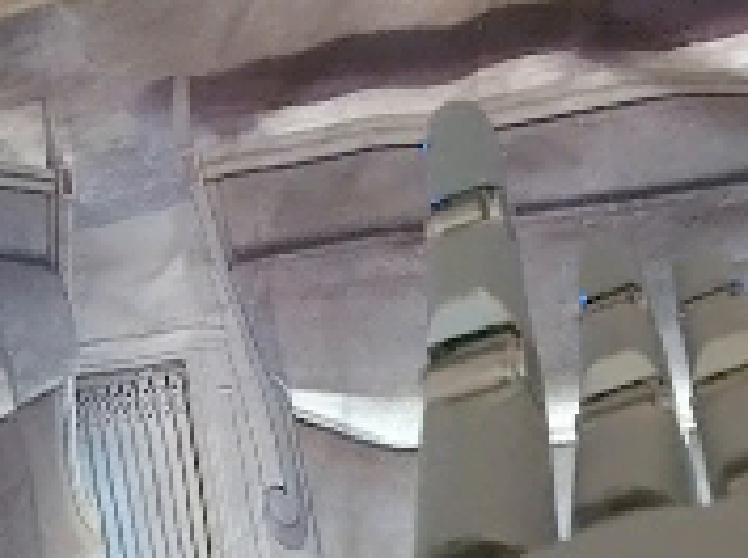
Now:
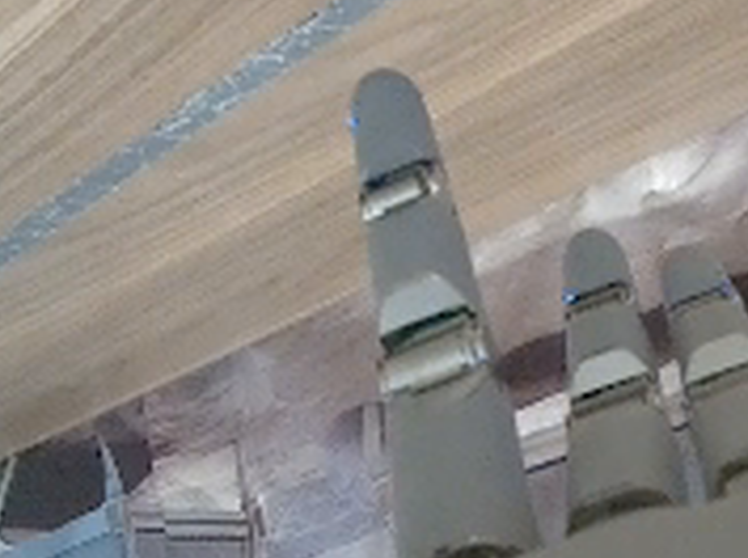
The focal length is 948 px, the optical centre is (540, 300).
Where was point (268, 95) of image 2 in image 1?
out of view
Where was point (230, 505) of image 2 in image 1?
[35, 160]
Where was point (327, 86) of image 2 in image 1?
out of view
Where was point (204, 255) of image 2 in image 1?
out of view
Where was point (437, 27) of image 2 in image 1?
out of view
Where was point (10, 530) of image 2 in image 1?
out of view
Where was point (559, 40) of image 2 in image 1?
out of view
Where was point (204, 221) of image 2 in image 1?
out of view
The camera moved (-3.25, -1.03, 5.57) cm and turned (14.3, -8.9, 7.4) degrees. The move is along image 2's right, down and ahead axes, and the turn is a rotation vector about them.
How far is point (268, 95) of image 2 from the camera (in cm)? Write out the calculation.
Same point in image 1: out of view, so can't triangulate
Estimated depth ≈ 36.4 cm
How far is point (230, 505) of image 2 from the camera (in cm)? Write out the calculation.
Same point in image 1: (35, 160)
Lens distortion: small, but non-square pixels can throw off triangulation
Estimated depth ≈ 73.9 cm
